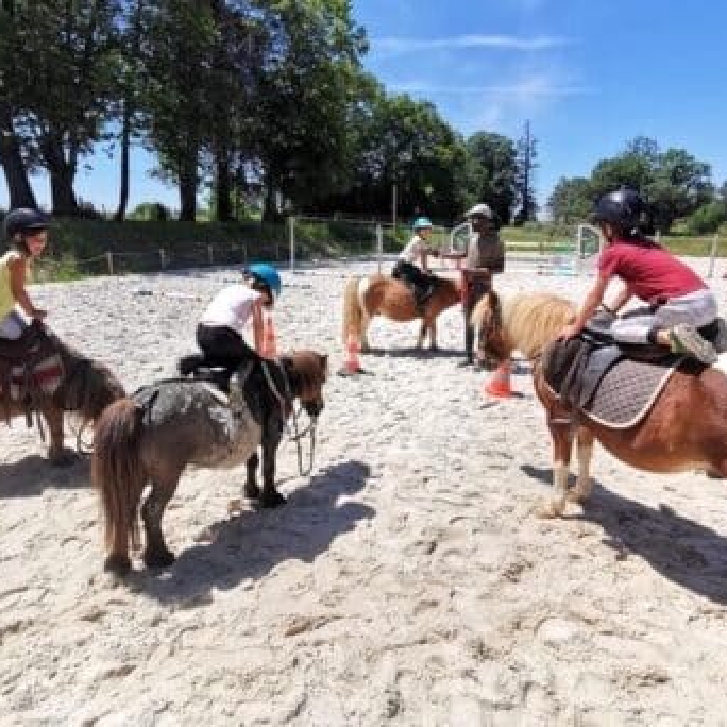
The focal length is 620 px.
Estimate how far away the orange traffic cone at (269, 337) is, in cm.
393.7
